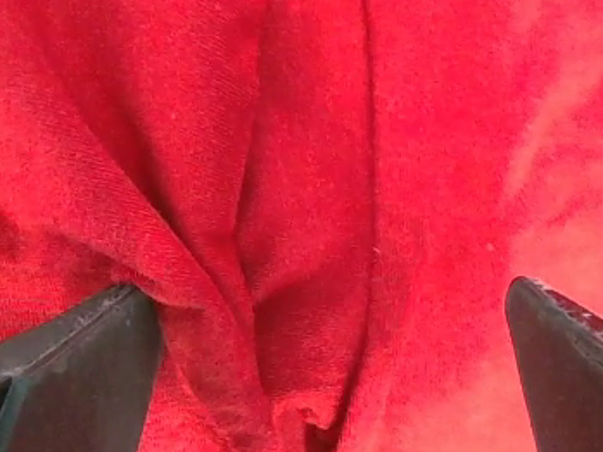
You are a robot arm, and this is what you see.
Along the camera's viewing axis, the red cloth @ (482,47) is 0.144 m out.
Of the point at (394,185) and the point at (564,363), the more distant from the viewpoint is the point at (394,185).
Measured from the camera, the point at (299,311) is 0.149 m away.
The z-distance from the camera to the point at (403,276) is 0.152 m.
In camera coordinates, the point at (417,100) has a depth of 0.145 m.
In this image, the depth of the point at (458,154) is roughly 0.149 m.
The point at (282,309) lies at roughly 0.149 m from the camera.
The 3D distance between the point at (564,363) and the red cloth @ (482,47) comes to 0.069 m.
